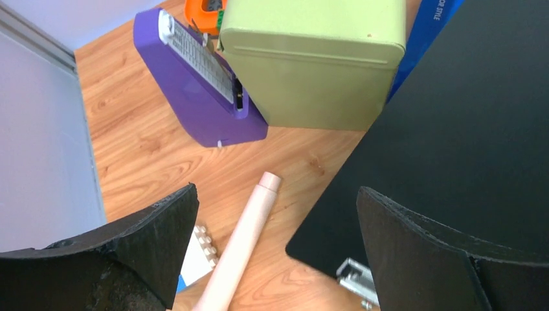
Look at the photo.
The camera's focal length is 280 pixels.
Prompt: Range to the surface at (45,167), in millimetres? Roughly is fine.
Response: Roughly 412 millimetres

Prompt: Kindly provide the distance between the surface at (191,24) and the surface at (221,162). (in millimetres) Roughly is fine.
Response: Roughly 241 millimetres

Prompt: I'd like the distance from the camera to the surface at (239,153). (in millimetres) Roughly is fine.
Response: Roughly 408 millimetres

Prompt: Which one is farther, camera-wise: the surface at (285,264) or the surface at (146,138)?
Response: The surface at (146,138)

